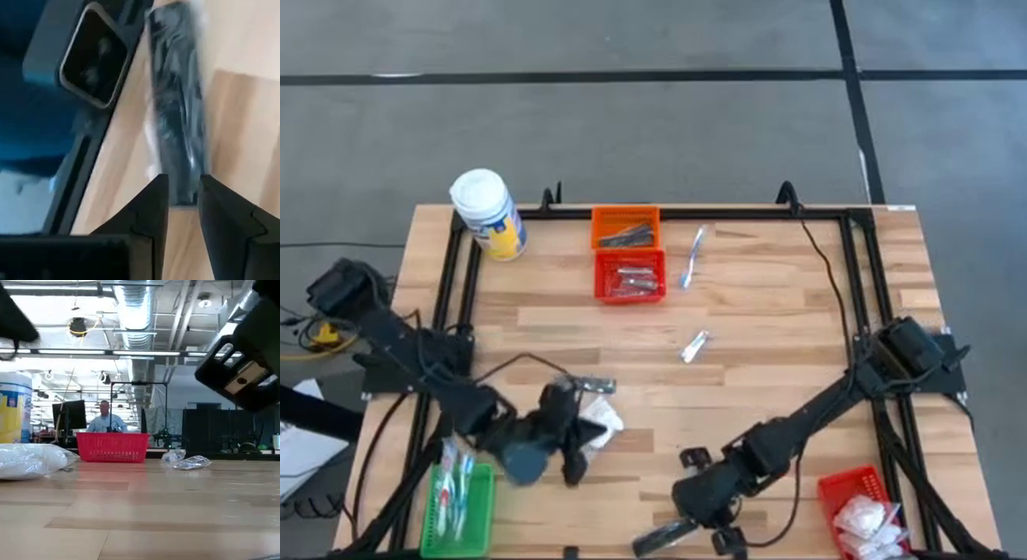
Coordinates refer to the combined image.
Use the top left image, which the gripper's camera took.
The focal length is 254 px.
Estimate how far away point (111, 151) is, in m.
0.157
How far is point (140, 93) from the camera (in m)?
0.157
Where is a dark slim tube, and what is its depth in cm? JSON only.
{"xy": [175, 101], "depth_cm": 14.0}
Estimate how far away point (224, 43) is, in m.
0.146
